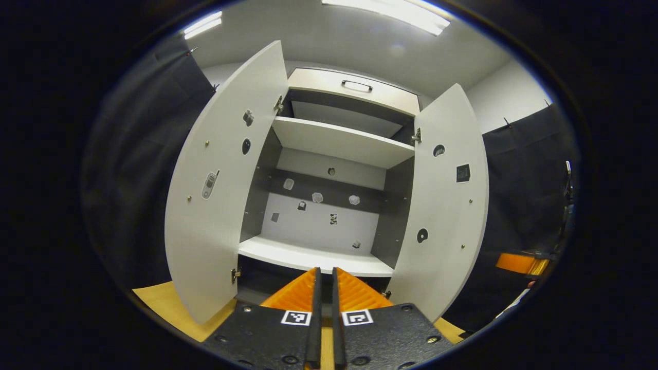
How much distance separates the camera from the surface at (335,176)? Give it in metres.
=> The surface at (335,176) appears at a camera distance of 0.266 m.
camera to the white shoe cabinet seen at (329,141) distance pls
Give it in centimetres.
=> In this image, the depth of the white shoe cabinet seen at (329,141) is roughly 20.9 cm.
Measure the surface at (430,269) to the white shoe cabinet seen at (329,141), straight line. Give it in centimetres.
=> As the crow flies, the surface at (430,269) to the white shoe cabinet seen at (329,141) is 19.9 cm.
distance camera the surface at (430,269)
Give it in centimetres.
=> The surface at (430,269) sits 10.2 cm from the camera.
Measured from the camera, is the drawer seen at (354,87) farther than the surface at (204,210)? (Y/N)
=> Y
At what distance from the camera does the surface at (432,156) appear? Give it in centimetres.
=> Relative to the camera, the surface at (432,156) sits at a depth of 13.9 cm.
